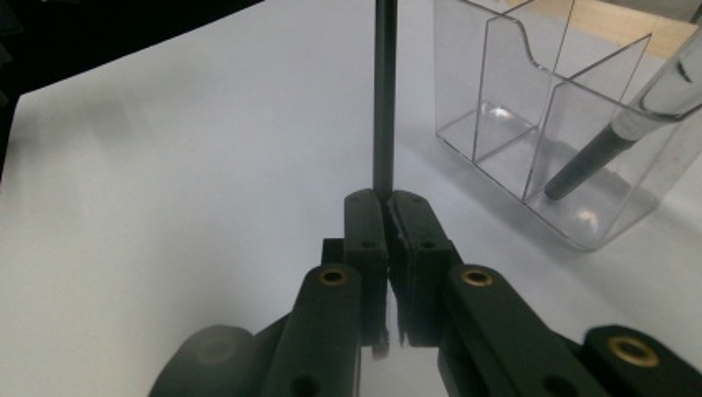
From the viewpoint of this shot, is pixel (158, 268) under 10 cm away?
nope

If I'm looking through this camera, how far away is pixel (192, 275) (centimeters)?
~21.8 cm

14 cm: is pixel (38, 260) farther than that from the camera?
yep

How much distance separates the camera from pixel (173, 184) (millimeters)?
~277 mm

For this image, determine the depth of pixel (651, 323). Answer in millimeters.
~157 mm

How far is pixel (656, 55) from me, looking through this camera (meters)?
~0.163 m

